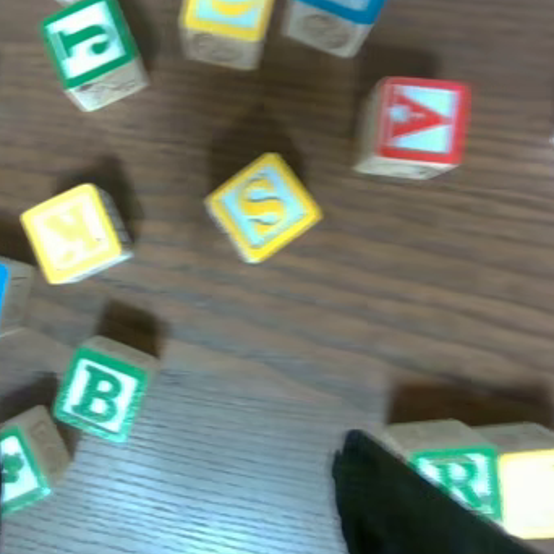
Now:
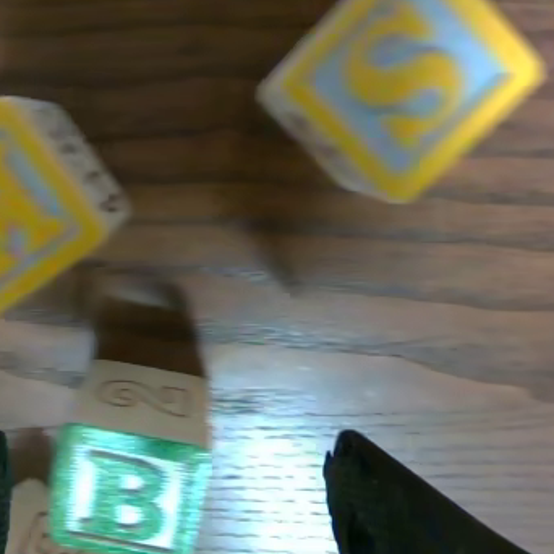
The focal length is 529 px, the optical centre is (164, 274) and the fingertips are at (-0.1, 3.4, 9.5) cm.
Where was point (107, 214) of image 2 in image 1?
[122, 246]
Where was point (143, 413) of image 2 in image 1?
[119, 354]
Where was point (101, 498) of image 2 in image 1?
[86, 394]
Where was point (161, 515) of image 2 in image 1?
[115, 410]
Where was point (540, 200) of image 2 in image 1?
[349, 289]
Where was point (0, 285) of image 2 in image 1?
[65, 268]
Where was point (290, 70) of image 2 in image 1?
[213, 195]
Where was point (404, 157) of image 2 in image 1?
[259, 241]
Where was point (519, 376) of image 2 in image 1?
[334, 389]
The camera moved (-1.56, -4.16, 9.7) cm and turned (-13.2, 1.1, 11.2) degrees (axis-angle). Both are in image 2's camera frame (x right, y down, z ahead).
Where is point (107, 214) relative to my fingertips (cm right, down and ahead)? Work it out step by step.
In image 1: (122, 246)
Lens distortion: small
Corrected for the turn = (122, 246) rotated by (13.2, -1.1, -11.2) degrees = (93, 131)
Parallax in y = 131 − 214 = -83 px
Pixels from centre = 131 − 274 = -143 px
Depth = (focal length × move down − pixels from centre × move ahead) ÷ parallax = (529 × (-4.16) − (-143) × 9.7) ÷ (-83) = (-2200.64 − (-1387.1)) ÷ (-83) = -813.54 ÷ (-83) = 9.8 cm
Right of the camera = (x − centre x) × depth ÷ focal length = (107 − 164) × 9.8 ÷ 529 = -1.1 cm
Down from the camera = (y − centre y) × depth ÷ focal length = (214 − 274) × 9.8 ÷ 529 = -1.1 cm
Offset = (right, down, depth) − fingertips = (-1.1, -1.1, 9.8) − (-0.1, 3.4, 9.5) = (-1.0, -4.5, 0.3) cm
Between the fingers? no
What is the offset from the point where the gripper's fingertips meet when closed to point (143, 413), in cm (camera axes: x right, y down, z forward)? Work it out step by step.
In image 1: (119, 354)
Lens distortion: small
Corrected for the turn = (119, 354) rotated by (13.2, -1.1, -11.2) degrees = (114, 240)
Parallax in y = 240 − 413 = -173 px
Pixels from centre = 240 − 274 = -34 px
Depth = (focal length × move down − pixels from centre × move ahead) ÷ parallax = (529 × (-4.16) − (-34) × 9.7) ÷ (-173) = (-2200.64 − (-329.8)) ÷ (-173) = -1870.84 ÷ (-173) = 10.8 cm
Right of the camera = (x − centre x) × depth ÷ focal length = (143 − 164) × 10.8 ÷ 529 = -0.4 cm
Down from the camera = (y − centre y) × depth ÷ focal length = (413 − 274) × 10.8 ÷ 529 = 2.8 cm
Offset = (right, down, depth) − fingertips = (-0.4, 2.8, 10.8) − (-0.1, 3.4, 9.5) = (-0.3, -0.6, 1.3) cm
Between the fingers? maybe
